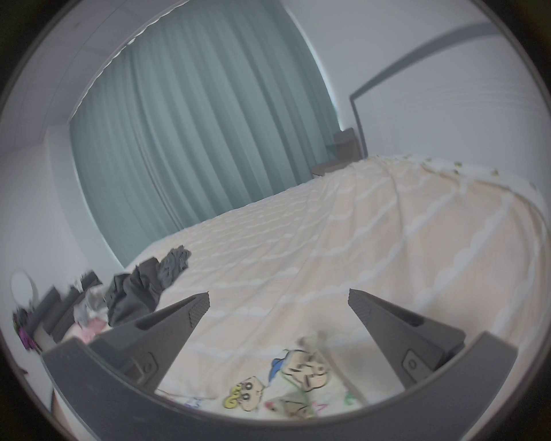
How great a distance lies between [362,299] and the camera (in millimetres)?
73

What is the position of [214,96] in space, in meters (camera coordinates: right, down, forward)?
(-0.500, -1.020, 0.950)

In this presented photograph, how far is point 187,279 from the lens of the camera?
408 millimetres

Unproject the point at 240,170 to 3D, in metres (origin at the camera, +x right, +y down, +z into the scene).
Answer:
(-0.294, -0.428, 1.206)

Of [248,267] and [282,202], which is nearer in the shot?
[248,267]

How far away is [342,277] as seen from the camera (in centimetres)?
21.1

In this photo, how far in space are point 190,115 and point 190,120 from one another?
44mm

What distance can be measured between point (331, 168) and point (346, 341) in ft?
3.227

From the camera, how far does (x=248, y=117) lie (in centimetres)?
103.5

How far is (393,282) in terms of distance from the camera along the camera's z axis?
14.4cm

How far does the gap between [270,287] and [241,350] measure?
120mm

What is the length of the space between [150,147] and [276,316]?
5.600 ft

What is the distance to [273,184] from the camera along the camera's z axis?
126.2 centimetres

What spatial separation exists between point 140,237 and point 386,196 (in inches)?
87.37

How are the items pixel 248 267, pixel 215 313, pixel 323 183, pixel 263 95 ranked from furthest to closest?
pixel 263 95
pixel 323 183
pixel 248 267
pixel 215 313

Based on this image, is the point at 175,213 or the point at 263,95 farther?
the point at 175,213

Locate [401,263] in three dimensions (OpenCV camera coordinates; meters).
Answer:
(0.155, 0.053, 0.143)

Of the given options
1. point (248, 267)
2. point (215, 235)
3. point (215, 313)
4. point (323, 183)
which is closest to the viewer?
point (215, 313)

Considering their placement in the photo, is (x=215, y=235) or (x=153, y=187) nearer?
(x=215, y=235)

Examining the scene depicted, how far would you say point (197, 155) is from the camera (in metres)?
1.143

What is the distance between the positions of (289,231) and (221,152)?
41.34 inches

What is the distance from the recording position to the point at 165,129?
1.024 meters

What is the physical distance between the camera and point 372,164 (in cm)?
36.7
